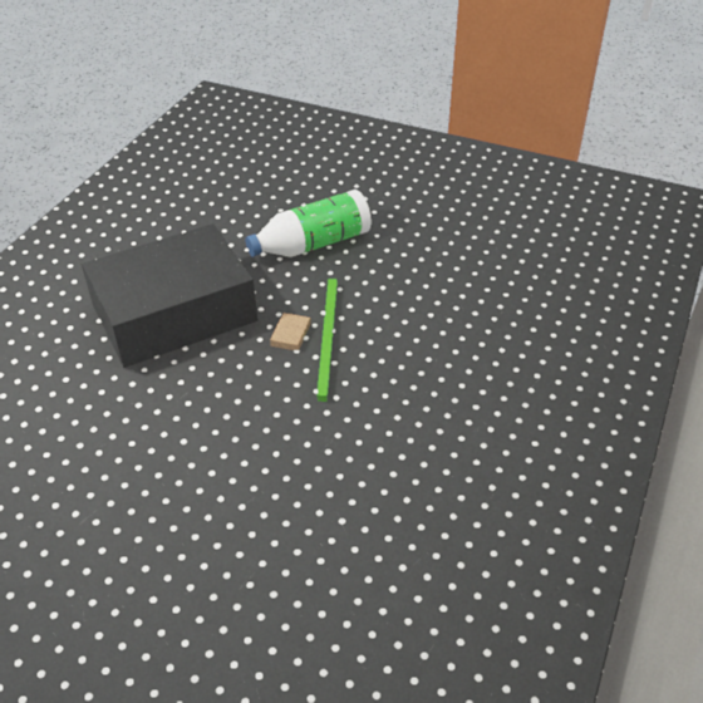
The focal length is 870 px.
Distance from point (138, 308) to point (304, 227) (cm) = 28.3
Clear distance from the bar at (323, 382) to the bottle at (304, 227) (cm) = 6.8
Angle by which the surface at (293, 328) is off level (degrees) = 0
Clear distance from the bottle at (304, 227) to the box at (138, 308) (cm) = 4.2
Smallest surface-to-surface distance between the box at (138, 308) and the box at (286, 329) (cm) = 3.3
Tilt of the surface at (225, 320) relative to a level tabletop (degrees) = 90
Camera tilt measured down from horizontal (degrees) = 44
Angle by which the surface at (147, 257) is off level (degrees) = 0
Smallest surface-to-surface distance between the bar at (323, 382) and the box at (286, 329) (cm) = 2.0
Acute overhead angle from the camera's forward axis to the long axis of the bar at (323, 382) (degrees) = 3
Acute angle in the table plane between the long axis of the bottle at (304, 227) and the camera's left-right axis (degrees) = 28
